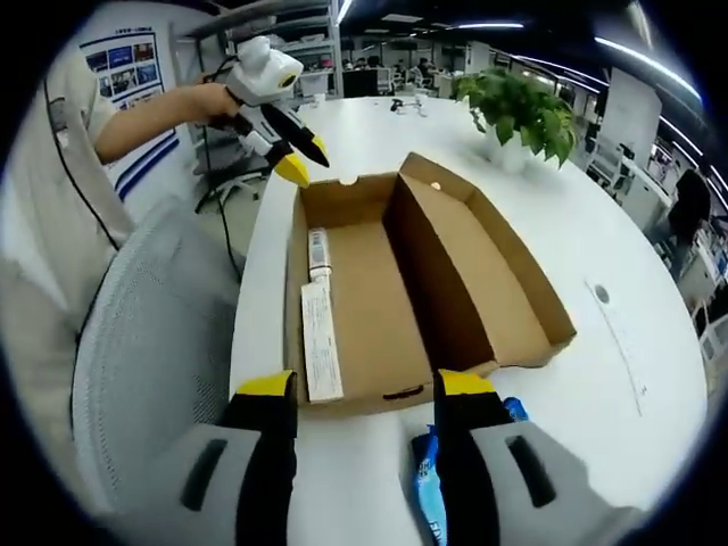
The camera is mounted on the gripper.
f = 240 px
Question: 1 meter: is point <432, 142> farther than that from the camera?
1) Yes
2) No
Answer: 2) No

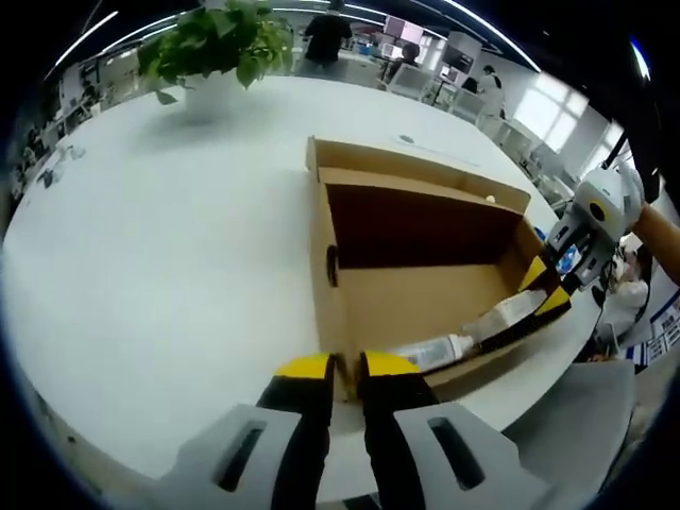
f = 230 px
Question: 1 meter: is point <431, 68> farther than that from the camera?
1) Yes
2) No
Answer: 1) Yes

